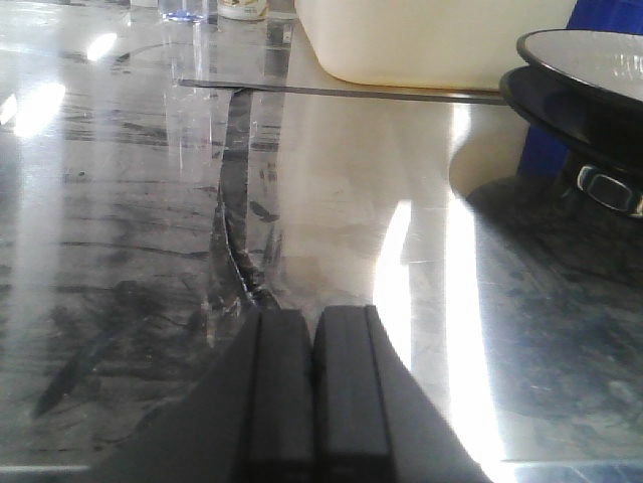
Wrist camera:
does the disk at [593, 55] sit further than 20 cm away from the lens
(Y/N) Y.
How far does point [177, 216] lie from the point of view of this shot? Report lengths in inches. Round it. I'd say 10 in.
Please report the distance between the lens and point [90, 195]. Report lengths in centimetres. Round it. It's roughly 26 cm from the lens.
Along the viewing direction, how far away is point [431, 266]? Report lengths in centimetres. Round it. Close to 24 cm.
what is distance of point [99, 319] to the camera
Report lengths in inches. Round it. Depth: 8 in.
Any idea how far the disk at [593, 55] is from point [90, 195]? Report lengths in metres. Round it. Around 0.34 m, point to point.
